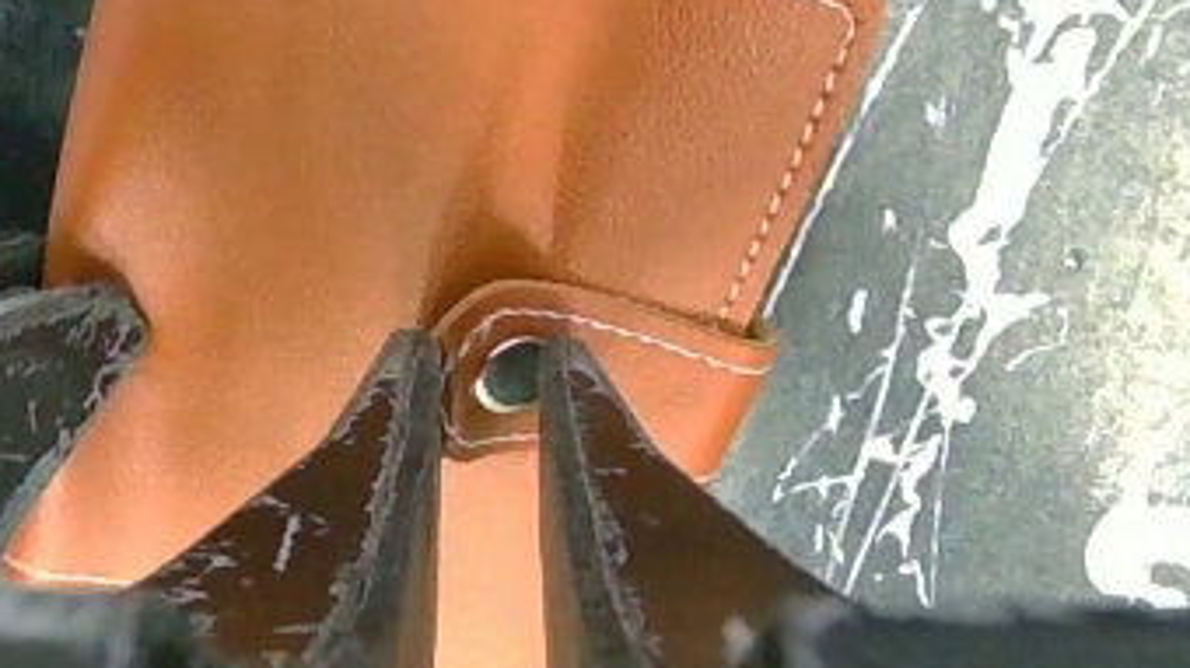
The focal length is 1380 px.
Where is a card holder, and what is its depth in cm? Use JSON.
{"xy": [432, 75], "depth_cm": 14.8}
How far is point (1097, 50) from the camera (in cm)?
15.3
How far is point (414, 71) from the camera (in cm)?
14.8
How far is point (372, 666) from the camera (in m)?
0.068
